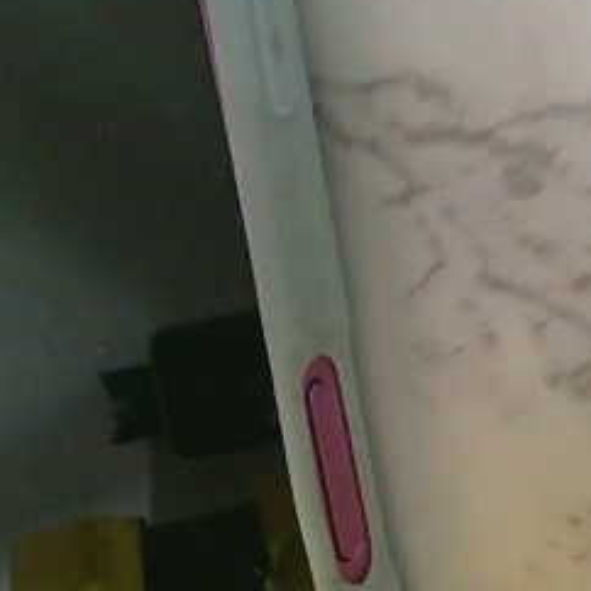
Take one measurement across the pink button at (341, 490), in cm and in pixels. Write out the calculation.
Actual size: about 2.1 cm
Edges: (315, 358), (359, 581)
Apparent size = sqrt((359 - 315)^2 + (581 - 358)^2) = 227 px
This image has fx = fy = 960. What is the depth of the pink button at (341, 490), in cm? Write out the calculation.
Depth = focal length * actual size / apparent size = 960 * 2.1 / 227 = 8.9 cm
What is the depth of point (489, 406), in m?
0.085
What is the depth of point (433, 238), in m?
0.085
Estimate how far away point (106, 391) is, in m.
0.102
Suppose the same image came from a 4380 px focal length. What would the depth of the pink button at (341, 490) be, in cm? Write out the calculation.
Depth = focal length * actual size / apparent size = 4380 * 2.1 / 227 = 40.5 cm
